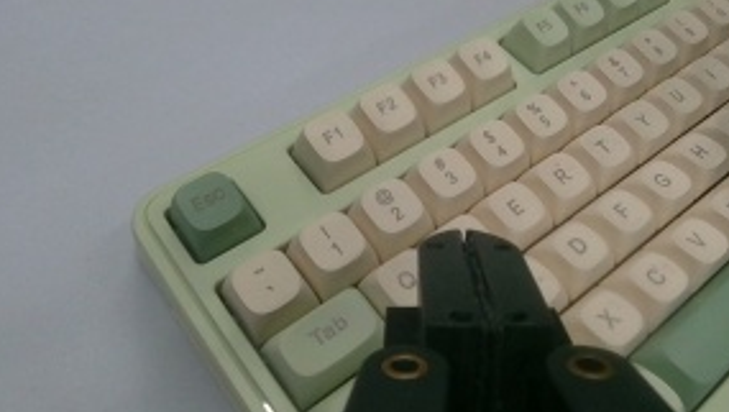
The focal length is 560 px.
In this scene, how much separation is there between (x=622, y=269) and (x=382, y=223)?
0.06m

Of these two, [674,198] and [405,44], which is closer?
[674,198]

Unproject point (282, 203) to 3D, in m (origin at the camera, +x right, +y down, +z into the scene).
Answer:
(-0.022, 0.000, 0.153)

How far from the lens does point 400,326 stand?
8.3 cm

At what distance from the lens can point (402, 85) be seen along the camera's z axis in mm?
172

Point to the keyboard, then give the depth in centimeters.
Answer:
[576,180], 15.4 centimeters

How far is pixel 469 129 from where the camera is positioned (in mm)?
170

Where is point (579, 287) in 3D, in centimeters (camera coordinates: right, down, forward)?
(5.5, 2.1, 13.7)

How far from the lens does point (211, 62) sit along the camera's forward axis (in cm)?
23.3

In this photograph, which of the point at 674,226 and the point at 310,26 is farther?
the point at 310,26

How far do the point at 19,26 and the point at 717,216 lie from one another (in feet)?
0.90

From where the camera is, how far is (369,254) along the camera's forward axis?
139mm

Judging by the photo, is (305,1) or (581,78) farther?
(305,1)

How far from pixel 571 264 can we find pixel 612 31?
0.342 ft

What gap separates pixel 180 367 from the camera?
15.5 centimetres

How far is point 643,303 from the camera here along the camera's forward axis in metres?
0.13

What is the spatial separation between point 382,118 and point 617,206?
0.230ft

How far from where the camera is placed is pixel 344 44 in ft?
0.79
